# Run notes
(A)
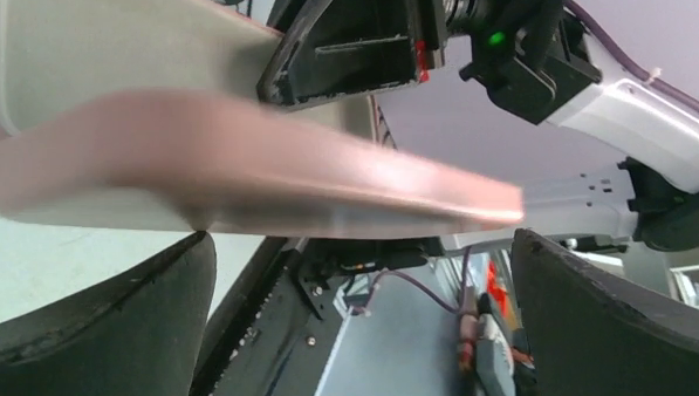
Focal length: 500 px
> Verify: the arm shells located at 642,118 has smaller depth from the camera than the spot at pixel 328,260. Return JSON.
{"estimate": true}
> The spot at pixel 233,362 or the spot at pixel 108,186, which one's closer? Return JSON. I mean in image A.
{"estimate": "spot at pixel 108,186"}
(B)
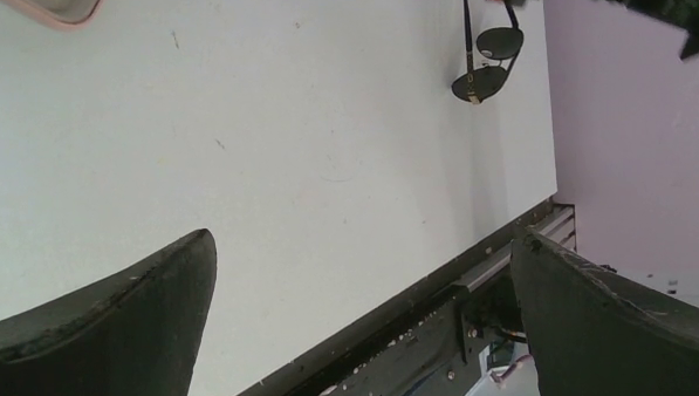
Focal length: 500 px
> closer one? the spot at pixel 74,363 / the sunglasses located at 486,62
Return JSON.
{"estimate": "spot at pixel 74,363"}
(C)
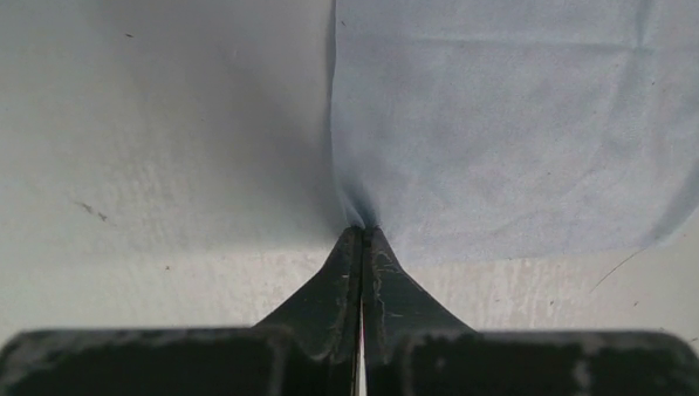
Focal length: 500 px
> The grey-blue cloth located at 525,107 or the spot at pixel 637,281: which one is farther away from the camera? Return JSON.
{"estimate": "spot at pixel 637,281"}
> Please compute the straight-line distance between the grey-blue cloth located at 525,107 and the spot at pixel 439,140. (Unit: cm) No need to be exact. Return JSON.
{"estimate_cm": 3}
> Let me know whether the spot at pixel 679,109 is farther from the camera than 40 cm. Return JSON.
{"estimate": false}
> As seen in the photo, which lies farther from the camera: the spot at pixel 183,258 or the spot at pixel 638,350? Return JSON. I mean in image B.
{"estimate": "spot at pixel 183,258"}
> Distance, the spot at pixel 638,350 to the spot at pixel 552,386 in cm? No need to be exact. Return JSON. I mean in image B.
{"estimate_cm": 4}
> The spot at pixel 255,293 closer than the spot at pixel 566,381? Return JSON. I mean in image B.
{"estimate": false}
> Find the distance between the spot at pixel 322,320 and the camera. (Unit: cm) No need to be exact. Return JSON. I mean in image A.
{"estimate_cm": 57}
